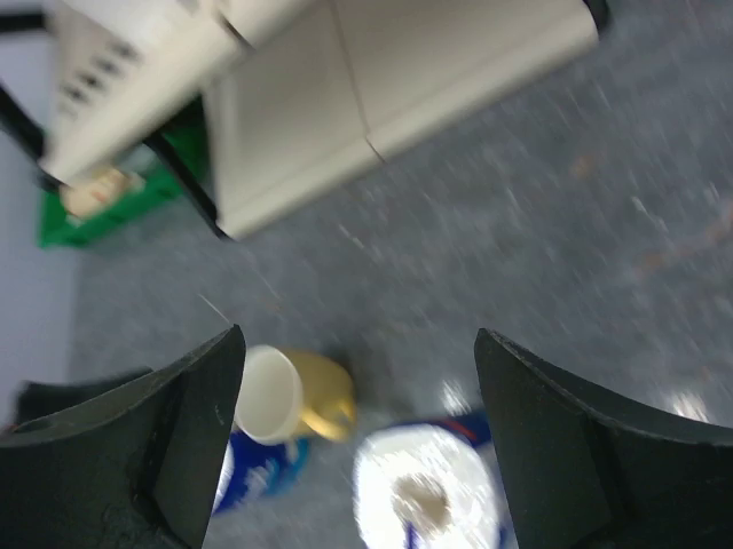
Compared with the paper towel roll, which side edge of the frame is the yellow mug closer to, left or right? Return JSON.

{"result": "left"}

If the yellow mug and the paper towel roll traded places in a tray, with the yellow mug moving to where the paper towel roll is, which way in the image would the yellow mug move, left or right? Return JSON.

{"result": "right"}

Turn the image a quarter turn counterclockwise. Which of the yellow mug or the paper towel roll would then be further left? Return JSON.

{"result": "the yellow mug"}

